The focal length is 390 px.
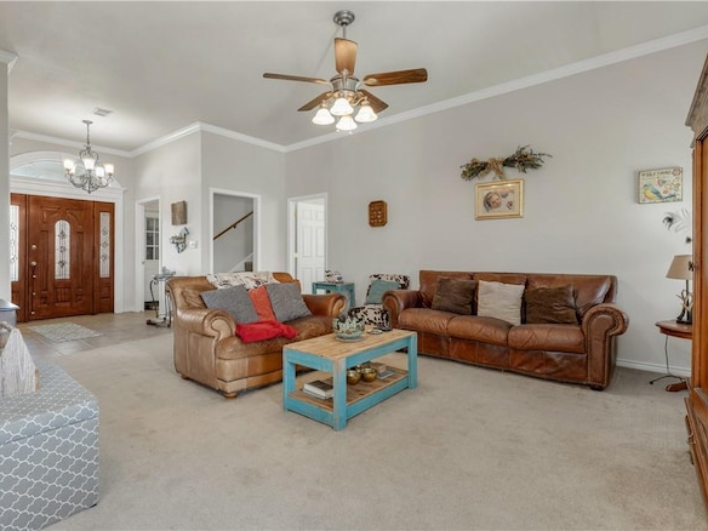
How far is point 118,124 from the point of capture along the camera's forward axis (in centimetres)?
556

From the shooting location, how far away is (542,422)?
2.57m

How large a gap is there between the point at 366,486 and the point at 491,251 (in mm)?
3409

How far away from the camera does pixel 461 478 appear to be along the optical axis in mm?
1912

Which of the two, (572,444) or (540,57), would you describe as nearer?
(572,444)

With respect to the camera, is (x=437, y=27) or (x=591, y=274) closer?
(x=437, y=27)

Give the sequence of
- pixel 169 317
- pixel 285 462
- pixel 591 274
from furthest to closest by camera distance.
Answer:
pixel 169 317 > pixel 591 274 > pixel 285 462

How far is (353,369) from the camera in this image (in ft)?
9.81

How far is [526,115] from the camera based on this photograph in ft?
14.3

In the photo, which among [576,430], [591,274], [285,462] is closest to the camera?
[285,462]

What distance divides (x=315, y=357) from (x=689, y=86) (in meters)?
4.00

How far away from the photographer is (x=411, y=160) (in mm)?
5275

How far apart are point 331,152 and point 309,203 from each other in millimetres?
1117

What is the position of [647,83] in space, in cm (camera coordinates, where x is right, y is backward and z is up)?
(273, -369, 169)

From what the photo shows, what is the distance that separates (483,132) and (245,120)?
126 inches

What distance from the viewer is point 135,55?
3698 millimetres

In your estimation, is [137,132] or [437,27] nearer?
[437,27]

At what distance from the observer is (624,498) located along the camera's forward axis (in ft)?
5.84

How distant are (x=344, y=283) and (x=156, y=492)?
4.38m

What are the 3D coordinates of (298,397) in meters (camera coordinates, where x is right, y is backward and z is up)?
(-0.38, -2.66, -0.90)

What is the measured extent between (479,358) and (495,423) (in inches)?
48.6

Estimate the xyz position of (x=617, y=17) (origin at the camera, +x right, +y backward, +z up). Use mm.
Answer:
(2153, -3241, 2027)

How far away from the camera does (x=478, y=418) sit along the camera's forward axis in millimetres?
2604
